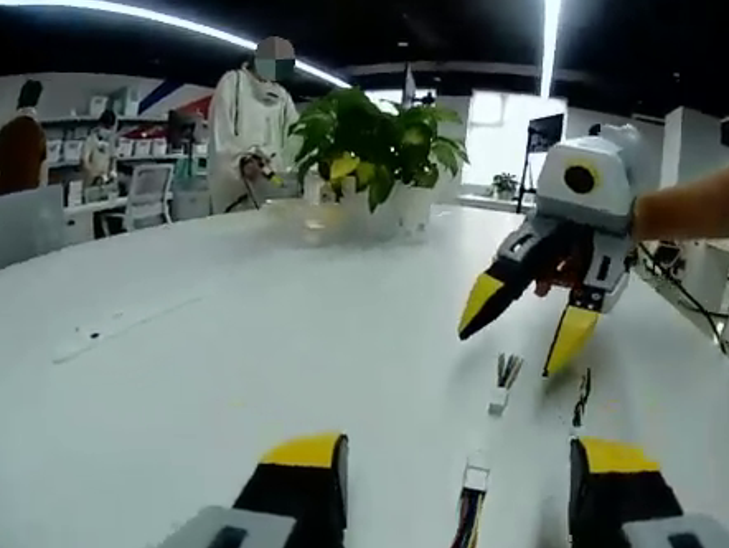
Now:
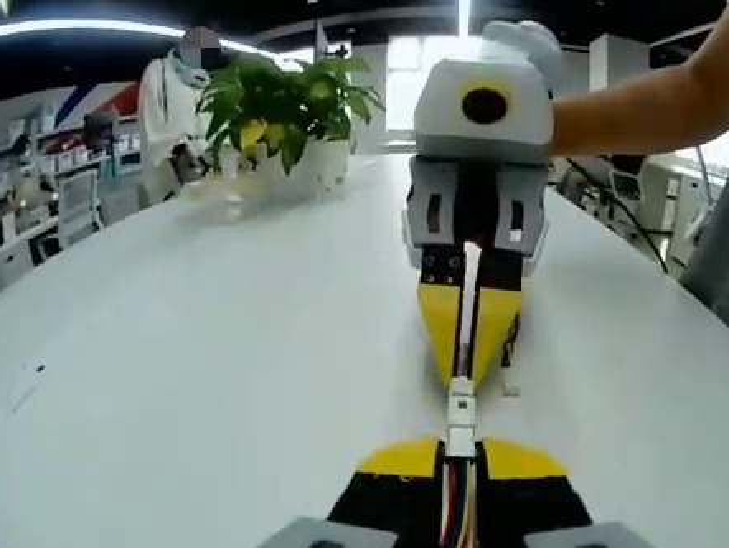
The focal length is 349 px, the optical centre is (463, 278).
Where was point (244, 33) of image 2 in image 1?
[334, 65]
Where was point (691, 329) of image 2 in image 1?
out of view
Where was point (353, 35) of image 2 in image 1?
[439, 84]
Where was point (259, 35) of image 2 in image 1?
[349, 69]
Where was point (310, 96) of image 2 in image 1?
[404, 141]
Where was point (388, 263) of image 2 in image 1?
hidden
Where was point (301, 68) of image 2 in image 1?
[395, 111]
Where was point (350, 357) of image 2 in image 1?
[427, 395]
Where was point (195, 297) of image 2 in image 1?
[270, 310]
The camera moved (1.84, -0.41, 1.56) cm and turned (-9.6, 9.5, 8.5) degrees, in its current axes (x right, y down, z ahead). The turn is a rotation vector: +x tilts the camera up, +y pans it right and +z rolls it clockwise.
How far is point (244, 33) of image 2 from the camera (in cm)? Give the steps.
In image 1: (334, 65)
Lens distortion: too large to triangulate
Depth ~ 348.1 cm
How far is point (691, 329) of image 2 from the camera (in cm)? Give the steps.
In image 1: out of view, so can't triangulate
Depth ~ 22.9 cm
